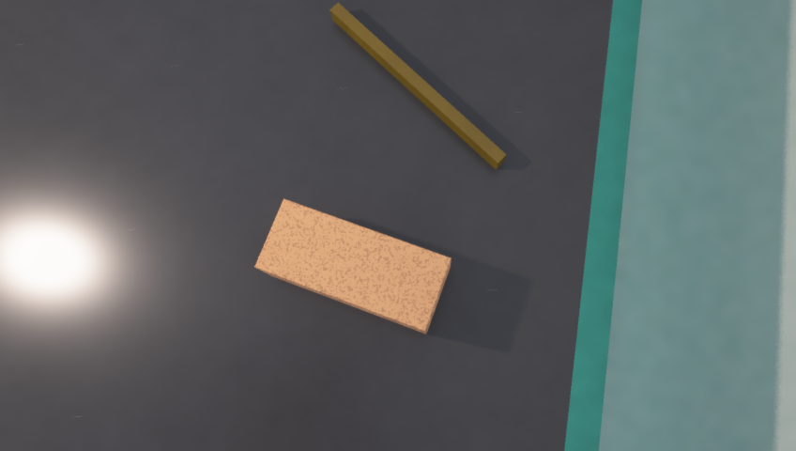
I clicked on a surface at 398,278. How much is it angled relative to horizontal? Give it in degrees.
0°
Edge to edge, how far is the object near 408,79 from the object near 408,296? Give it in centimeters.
11.4 cm
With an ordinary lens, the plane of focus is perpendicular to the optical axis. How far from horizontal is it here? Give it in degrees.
14°
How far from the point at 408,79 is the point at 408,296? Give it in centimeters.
23.4 cm
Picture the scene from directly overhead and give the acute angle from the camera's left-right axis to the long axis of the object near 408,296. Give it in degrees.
21°
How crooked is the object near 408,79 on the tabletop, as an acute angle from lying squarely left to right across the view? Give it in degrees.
46°
